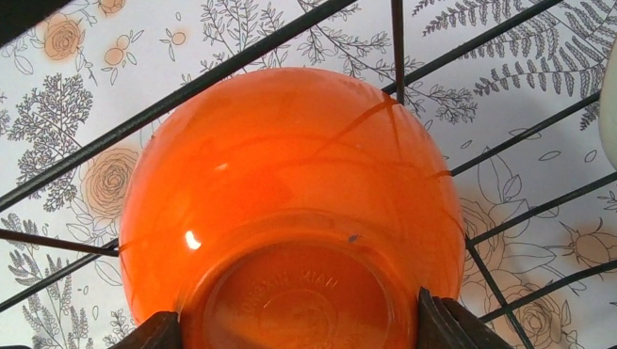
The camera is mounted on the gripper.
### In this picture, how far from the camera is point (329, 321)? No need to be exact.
9 centimetres.

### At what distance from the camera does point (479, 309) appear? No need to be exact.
17 centimetres.

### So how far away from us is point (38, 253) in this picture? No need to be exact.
21 centimetres.

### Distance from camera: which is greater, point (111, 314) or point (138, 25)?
Point (138, 25).

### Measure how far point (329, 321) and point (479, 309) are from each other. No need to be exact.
10 centimetres.

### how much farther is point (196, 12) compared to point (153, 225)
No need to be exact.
13 centimetres.

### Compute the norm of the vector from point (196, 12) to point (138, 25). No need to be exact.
4 centimetres.

